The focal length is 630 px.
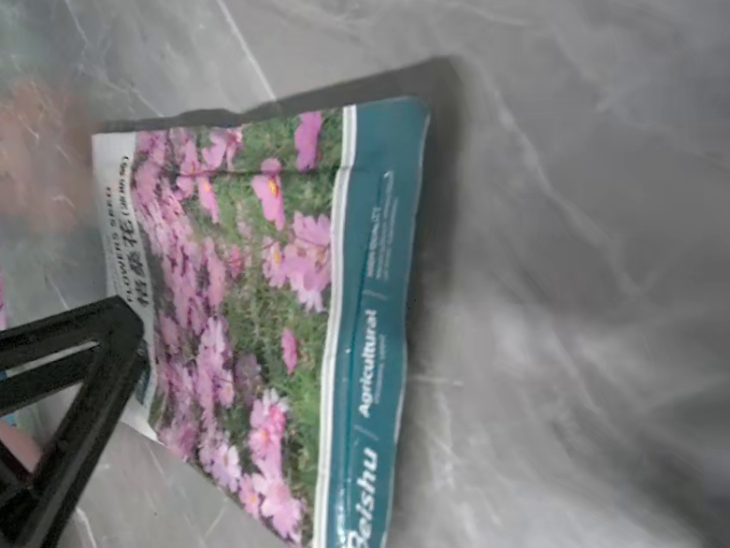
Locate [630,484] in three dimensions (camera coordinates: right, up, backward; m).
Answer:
(0.047, -0.037, -0.121)

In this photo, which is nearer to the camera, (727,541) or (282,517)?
(727,541)

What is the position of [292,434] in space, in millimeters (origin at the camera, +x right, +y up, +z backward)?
(-20, -42, -170)

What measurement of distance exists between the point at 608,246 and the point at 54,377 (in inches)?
5.84

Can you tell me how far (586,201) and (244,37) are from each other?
4.15 inches

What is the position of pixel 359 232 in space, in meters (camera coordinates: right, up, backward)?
(-0.002, 0.008, -0.151)

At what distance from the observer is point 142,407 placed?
0.777ft

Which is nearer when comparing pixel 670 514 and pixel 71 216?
pixel 670 514

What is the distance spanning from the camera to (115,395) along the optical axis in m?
0.182

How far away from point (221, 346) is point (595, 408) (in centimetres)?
11.1

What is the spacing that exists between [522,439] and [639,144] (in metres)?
0.055

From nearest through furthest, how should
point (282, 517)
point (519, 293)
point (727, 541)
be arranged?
point (727, 541)
point (519, 293)
point (282, 517)

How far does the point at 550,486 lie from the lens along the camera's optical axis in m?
0.131

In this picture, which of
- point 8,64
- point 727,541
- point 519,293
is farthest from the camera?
point 8,64

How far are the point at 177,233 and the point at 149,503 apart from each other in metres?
0.113

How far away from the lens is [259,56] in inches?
7.01

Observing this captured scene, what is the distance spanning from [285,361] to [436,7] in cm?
8.5

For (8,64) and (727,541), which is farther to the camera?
(8,64)

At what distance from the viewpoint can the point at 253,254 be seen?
17.9 cm

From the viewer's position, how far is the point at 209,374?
0.199 meters

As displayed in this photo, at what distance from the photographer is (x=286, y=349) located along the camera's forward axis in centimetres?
17.1

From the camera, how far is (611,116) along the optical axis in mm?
121

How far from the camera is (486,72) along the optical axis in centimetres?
13.5
